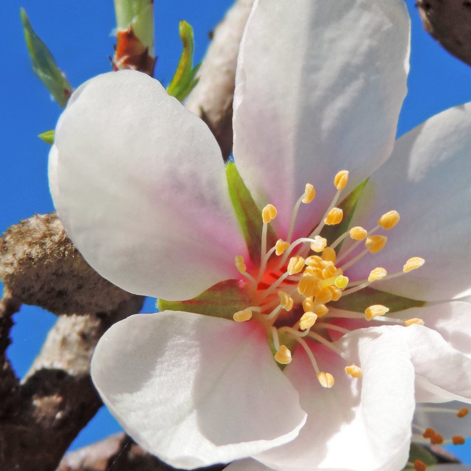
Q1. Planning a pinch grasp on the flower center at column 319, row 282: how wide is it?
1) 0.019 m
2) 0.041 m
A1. 1

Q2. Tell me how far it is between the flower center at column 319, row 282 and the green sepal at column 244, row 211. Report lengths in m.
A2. 0.010 m

